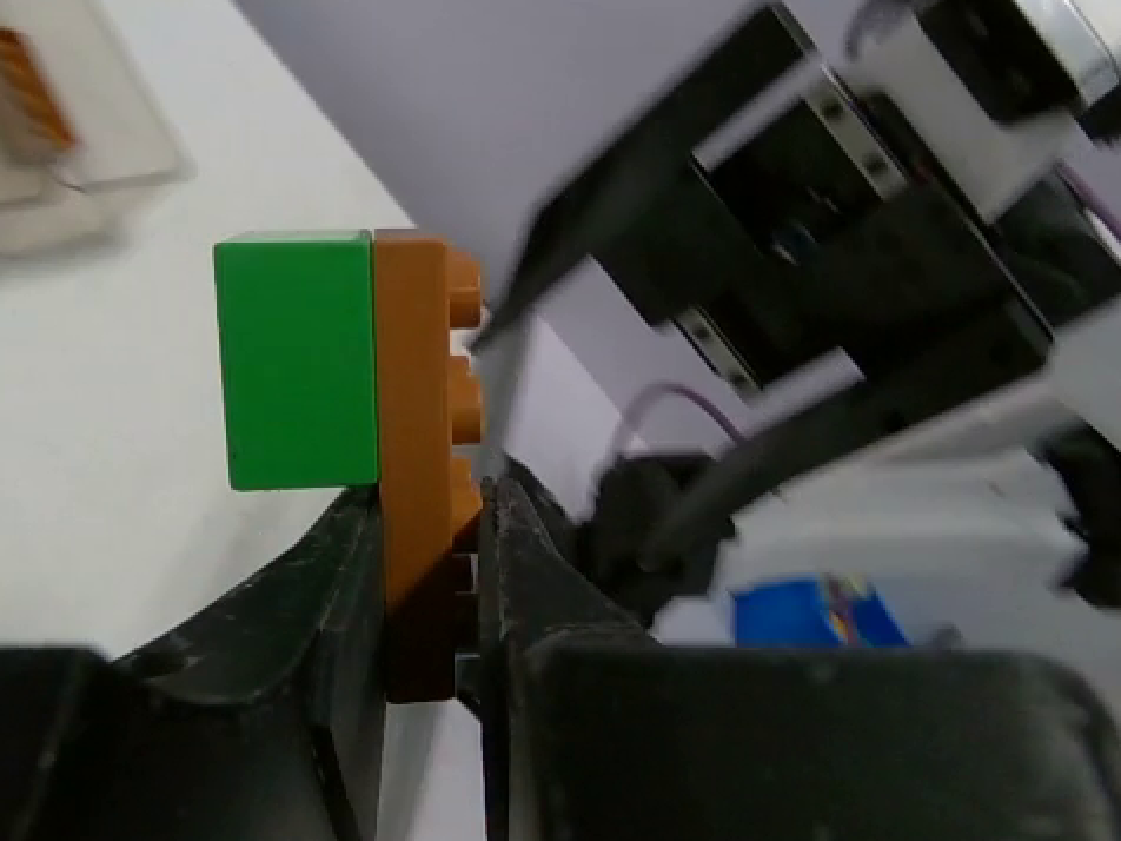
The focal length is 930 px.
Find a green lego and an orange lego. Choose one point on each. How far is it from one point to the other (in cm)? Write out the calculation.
Green lego: pixel (293, 290), depth ≈ 11.5 cm
Orange lego: pixel (429, 401), depth ≈ 12.0 cm
Difference across the image ≈ 2.2 cm
Depth difference = 12.0 - 11.5 = 0.5 cm
Straight-line distance = √(difference across the image² + depth difference²) = √(2.2² + 0.5²) = 2.3 cm
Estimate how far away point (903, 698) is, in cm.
3.3
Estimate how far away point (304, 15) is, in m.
0.692
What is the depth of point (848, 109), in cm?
25.6
